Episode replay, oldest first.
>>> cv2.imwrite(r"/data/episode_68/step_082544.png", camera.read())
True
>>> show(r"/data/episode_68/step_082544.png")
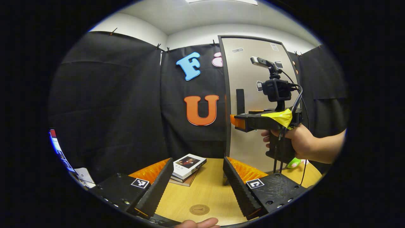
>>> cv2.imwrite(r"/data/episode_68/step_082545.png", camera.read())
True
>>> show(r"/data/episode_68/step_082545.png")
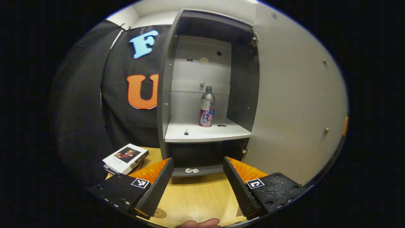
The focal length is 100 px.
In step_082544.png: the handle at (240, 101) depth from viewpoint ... 0.358 meters
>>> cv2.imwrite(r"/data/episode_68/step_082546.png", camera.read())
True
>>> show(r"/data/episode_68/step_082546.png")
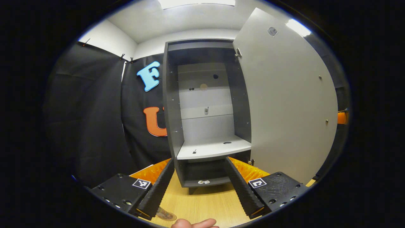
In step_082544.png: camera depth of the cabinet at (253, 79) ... 0.349 meters
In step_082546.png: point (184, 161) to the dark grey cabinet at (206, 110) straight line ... 0.370 meters
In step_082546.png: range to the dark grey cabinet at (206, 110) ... 0.640 meters
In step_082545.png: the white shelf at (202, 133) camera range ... 0.367 meters
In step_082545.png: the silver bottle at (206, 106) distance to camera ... 0.421 meters
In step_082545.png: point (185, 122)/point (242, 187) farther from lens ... point (185, 122)
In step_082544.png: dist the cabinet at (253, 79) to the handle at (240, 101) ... 0.126 meters
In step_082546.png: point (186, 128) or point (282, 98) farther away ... point (186, 128)
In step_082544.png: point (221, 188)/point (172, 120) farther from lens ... point (172, 120)
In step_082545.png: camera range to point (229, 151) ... 0.535 meters
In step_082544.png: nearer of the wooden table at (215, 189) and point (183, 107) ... the wooden table at (215, 189)
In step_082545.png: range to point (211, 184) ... 0.408 meters
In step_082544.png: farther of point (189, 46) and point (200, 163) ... point (189, 46)
